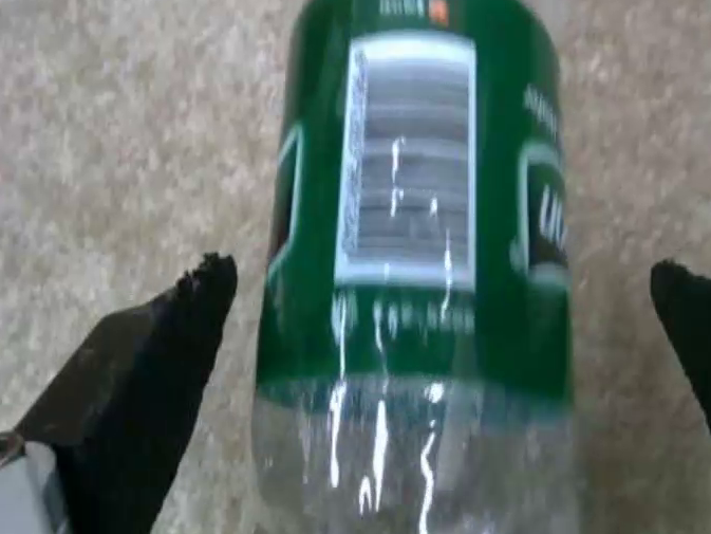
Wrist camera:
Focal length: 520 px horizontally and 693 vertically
Give the depth of point column 111, row 504 relative to the camera.
A) 0.08 meters B) 0.04 meters
=> A
Quick one: point column 575, row 164 or point column 72, row 306, which is farther out from the camera?
A) point column 575, row 164 B) point column 72, row 306
=> B
Using depth, how far is point column 21, row 190 from point column 120, row 254?
A) 0.05 meters B) 0.08 meters
=> A
